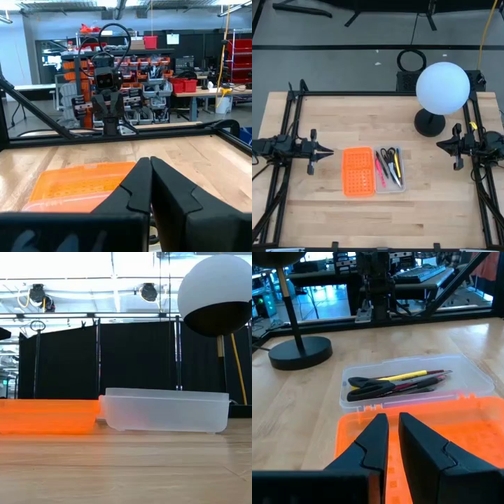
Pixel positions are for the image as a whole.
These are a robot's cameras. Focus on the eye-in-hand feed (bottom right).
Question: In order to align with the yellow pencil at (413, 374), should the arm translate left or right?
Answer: right

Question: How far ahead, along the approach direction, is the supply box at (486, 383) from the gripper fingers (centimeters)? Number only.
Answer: 26.5

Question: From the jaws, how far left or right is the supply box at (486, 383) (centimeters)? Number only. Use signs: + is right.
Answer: +18.7

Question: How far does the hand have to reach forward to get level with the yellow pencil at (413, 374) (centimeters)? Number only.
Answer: 28.5

